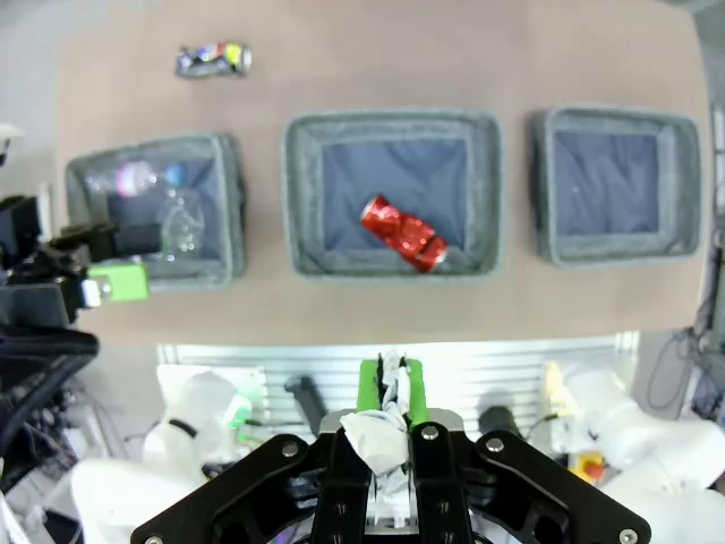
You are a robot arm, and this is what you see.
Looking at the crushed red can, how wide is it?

Close to 5.5 cm.

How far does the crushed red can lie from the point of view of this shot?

I'd estimate 55.5 cm.

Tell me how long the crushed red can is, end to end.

It comes to about 12.6 cm.

